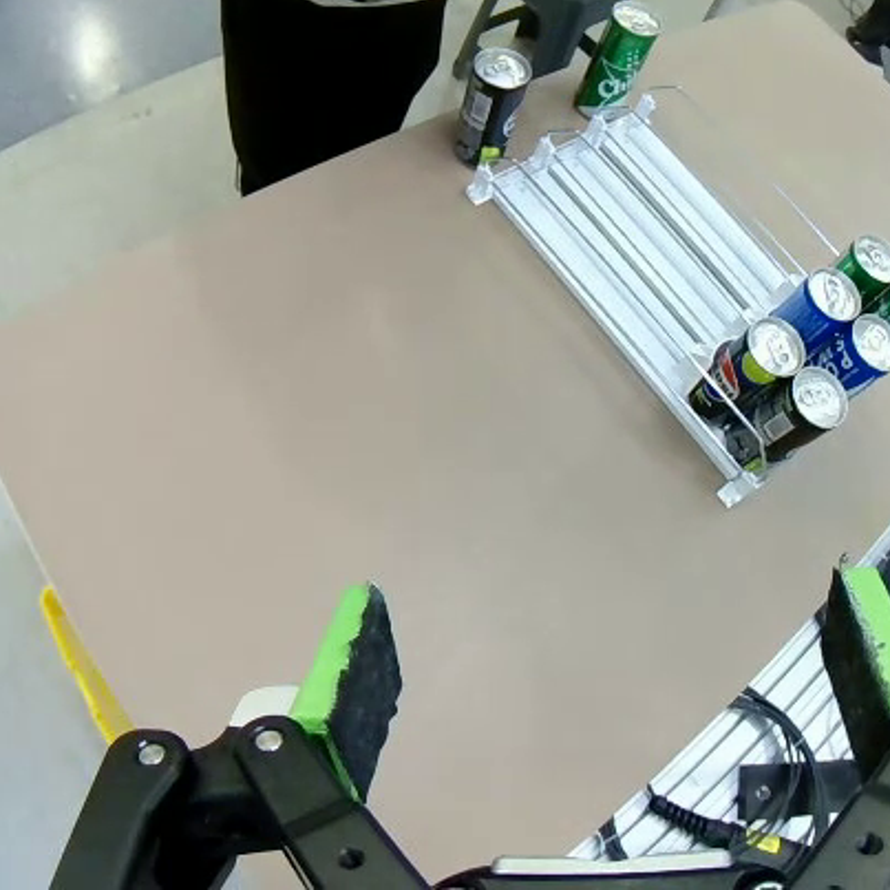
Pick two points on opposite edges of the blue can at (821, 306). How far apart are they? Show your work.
True size ≈ 4.9 cm
Edges: (801, 285), (842, 328)
Size in pixels = √((842 − 801)² + (328 − 285)²) = 59 px
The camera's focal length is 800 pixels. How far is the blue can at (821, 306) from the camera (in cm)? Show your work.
Distance from the camera = focal length × true size ÷ size in pixels = 800 × 4.9 ÷ 59 = 66.4 cm
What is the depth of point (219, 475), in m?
0.56
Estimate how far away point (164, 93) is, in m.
1.75
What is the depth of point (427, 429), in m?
0.63
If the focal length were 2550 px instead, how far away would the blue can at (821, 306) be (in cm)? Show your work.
Distance from the camera = focal length × true size ÷ size in pixels = 2550 × 4.9 ÷ 59 = 211.8 cm
